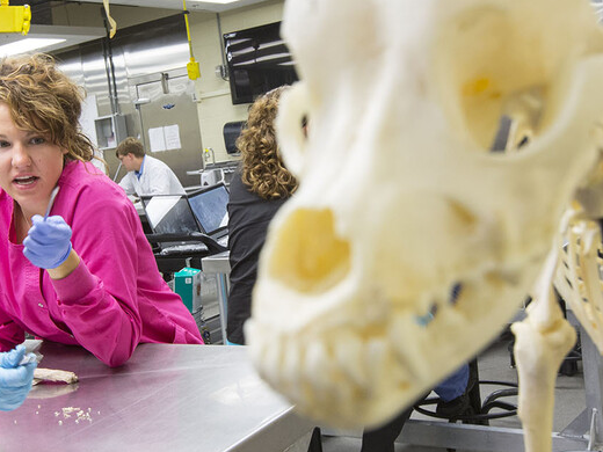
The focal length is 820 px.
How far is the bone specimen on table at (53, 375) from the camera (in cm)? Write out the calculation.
Opposite edges: (33, 376), (77, 376)
Physical size ≈ 9.3 cm
Size in the image = 77 − 33 = 44 px
Depth = focal length × physical size / size in the image = 820 × 9.3 / 44 = 173.3 cm
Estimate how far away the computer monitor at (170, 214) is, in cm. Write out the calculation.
Opposite edges: (146, 218), (195, 218)
Physical size ≈ 25.6 cm
Size in the image = 195 − 146 = 49 px
Depth = focal length × physical size / size in the image = 820 × 25.6 / 49 = 428.4 cm
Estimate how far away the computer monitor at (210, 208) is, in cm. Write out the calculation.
Opposite edges: (210, 185), (210, 233)
Physical size ≈ 25.7 cm
Size in the image = 233 − 185 = 48 px
Depth = focal length × physical size / size in the image = 820 × 25.7 / 48 = 439.0 cm
